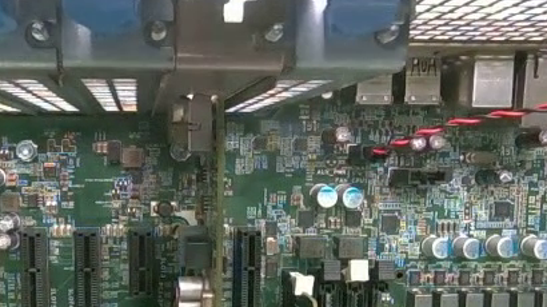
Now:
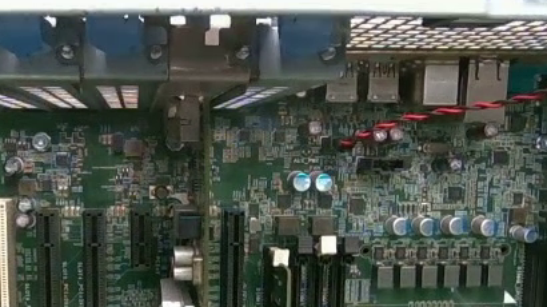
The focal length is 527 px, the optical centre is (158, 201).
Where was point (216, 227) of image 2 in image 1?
[228, 250]
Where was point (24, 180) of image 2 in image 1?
[7, 195]
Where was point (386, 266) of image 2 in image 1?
[424, 293]
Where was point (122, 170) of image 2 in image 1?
[119, 183]
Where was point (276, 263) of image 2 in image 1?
[299, 292]
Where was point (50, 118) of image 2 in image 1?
[36, 123]
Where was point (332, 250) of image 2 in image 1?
[364, 276]
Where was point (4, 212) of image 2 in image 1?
out of view
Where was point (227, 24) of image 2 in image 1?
out of view
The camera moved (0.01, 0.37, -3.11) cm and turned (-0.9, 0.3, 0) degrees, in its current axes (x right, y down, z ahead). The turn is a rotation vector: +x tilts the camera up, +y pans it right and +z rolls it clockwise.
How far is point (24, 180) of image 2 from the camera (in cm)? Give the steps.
Match in image 1: (7, 195)
Lens distortion: small
With the camera's turn undone = (7, 195) rotated by (0.9, -0.3, 0) degrees = (4, 187)
Parallax in x = 4 − 24 = -20 px
Pixels from centre = 4 − 158 = -154 px
Depth = (focal length × move right − pixels from centre × move ahead) / parallax = (527 × 0.01 − (-154) × (-3.11)) / (-20) = (5.27 − 478.94) / (-20) = -473.67 / (-20) = 23.7 cm
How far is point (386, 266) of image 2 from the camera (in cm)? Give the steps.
Match in image 1: (424, 293)
Lens distortion: small
With the camera's turn undone = (424, 293) rotated by (0.9, -0.3, 0) degrees = (420, 284)
Parallax in x = 420 − 386 = 34 px
Pixels from centre = 420 − 158 = 262 px
Depth = (focal length × move right − pixels from centre × move ahead) / parallax = (527 × 0.01 − 262 × (-3.11)) / 34 = (5.27 − (-814.82)) / 34 = 820.09 / 34 = 24.1 cm
